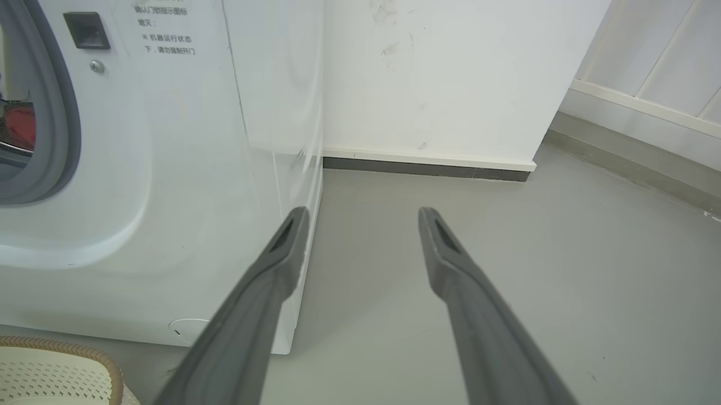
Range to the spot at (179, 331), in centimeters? I'd say 40.5 centimeters.
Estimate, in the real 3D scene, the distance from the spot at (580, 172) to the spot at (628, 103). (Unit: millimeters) About 434 millimeters, straight-line.
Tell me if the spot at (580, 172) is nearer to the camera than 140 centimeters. Yes
